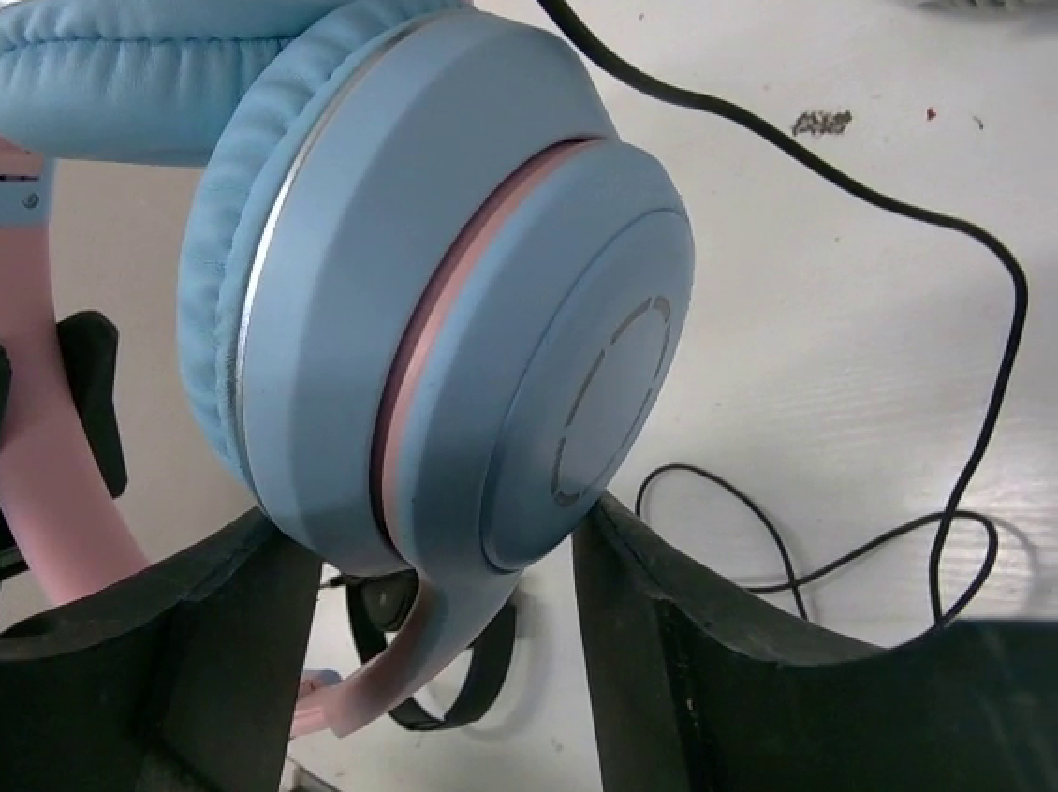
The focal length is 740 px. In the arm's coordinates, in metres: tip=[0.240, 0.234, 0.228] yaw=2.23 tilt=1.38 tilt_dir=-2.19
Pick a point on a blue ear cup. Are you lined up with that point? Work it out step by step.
Blue ear cup: at (124, 62)
Spot straight below the gripper: (940, 577)
Error right in the picture: about 0.033 m (measured parallel to the ground, though from here the point appears left of the landing spot)
Error up in the picture: about 0.045 m
Picture right, in the arm's axes = (cos(yaw), sin(yaw)) = (cos(2.23), sin(2.23)) = (-0.612, 0.790)
Picture up, in the arm's axes = (-sin(yaw), cos(yaw)) = (-0.790, -0.612)
Move = error right * picture right + error up * picture up = 0.033 * (-0.612, 0.790) + 0.045 * (-0.790, -0.612) = (-0.056, -0.001) m
New position = tip + move = (0.240, 0.234) + (-0.056, -0.001) = (0.184, 0.233) m
Length of the move = sqrt((-0.056)^2 + (-0.001)^2) = 0.056 m
Lined up (within 0.02 m)? 0.056 >= 0.02, so no
